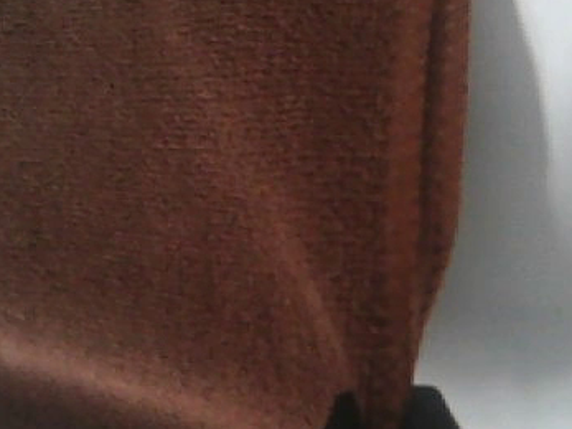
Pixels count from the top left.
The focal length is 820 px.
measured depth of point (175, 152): 16.0 centimeters
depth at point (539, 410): 14.4 centimeters
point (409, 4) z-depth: 13.3 centimeters
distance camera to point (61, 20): 16.8 centimeters
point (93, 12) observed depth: 16.4 centimeters
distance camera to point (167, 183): 16.1 centimeters
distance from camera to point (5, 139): 17.8 centimeters
